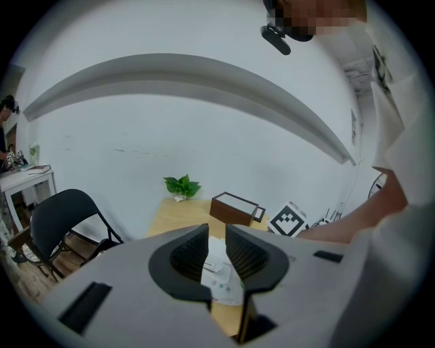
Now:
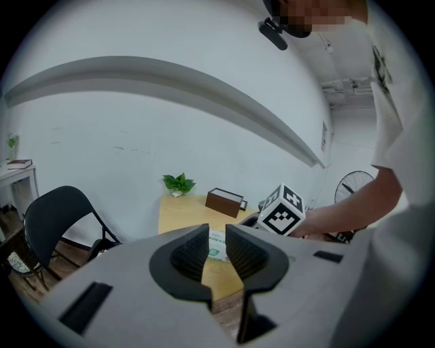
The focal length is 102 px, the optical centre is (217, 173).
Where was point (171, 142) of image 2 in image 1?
[171, 140]
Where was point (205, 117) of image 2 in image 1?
[209, 108]
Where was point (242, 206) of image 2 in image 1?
[257, 215]
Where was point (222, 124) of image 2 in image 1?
[231, 114]
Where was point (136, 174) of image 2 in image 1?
[138, 176]
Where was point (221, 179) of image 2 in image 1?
[233, 180]
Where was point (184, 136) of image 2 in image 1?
[186, 132]
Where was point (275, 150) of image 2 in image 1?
[300, 144]
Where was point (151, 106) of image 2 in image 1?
[148, 103]
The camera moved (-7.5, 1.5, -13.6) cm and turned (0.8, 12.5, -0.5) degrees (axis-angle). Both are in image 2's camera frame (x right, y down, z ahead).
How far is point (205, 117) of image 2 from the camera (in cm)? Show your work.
Match in image 1: (209, 108)
Lens distortion: too large to triangulate
Estimated depth ≈ 66.1 cm
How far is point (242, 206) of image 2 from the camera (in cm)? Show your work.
Match in image 1: (257, 215)
Lens distortion: small
Corrected for the turn = (257, 215) rotated by (-0.8, -12.5, 0.5) degrees = (233, 214)
Disparity in x = 233 - 242 = -9 px, too small to triangulate
Estimated depth ≈ 69.6 cm
